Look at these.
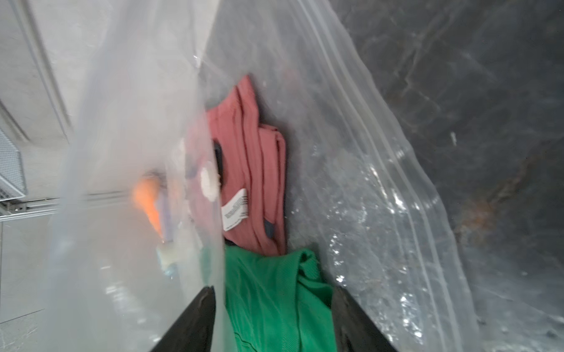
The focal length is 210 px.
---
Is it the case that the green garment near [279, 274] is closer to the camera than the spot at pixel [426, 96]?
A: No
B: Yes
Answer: A
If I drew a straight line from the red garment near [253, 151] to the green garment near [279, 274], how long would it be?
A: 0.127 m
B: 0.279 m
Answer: A
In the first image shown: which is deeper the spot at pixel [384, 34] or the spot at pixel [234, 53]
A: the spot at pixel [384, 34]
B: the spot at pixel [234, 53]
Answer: B
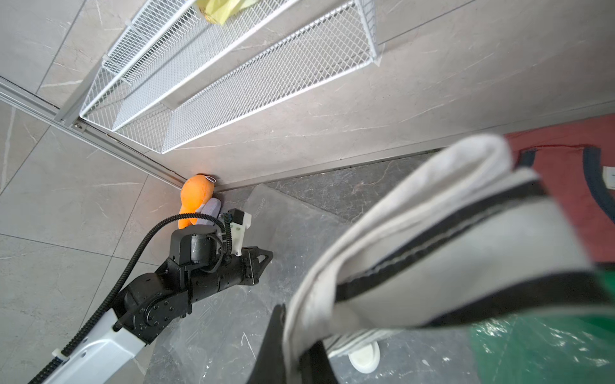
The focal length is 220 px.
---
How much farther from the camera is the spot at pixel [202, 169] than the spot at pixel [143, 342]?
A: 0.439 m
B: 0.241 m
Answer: A
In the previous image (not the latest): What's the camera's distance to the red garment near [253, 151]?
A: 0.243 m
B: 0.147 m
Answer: A
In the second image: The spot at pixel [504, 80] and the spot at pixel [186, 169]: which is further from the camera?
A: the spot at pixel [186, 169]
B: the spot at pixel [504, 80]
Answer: A
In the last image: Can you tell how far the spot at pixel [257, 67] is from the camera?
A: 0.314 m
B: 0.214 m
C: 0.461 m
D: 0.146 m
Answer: A
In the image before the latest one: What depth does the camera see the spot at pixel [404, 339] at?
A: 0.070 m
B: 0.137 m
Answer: B
